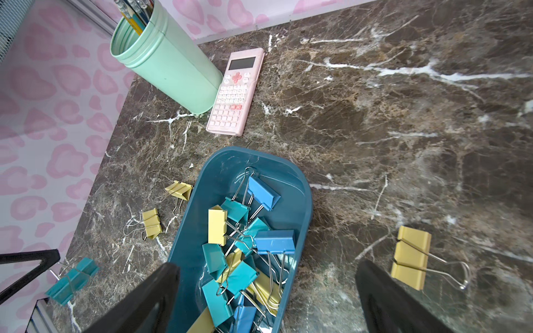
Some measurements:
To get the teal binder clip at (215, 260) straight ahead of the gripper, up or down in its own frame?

down

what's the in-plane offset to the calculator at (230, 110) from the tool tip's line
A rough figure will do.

left 65 mm, then up 22 mm

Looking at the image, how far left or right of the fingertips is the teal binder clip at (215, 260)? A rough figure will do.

left 70 mm

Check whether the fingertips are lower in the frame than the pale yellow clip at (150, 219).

yes

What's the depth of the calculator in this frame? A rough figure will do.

about 344 mm

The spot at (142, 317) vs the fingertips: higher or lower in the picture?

lower

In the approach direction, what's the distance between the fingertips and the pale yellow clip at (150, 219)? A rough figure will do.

about 223 mm

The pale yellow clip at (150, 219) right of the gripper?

no

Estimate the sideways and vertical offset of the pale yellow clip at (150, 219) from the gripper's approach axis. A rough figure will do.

left 226 mm, then down 162 mm

